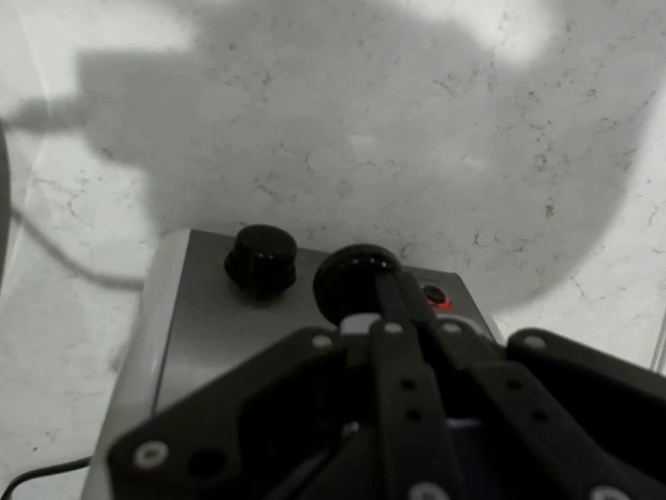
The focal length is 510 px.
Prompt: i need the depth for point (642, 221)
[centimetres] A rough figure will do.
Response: 28

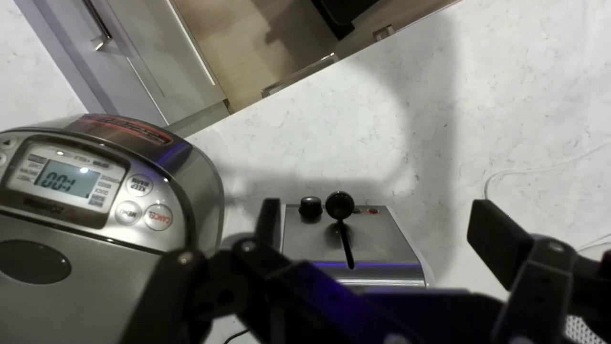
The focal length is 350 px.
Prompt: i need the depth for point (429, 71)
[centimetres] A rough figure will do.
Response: 43

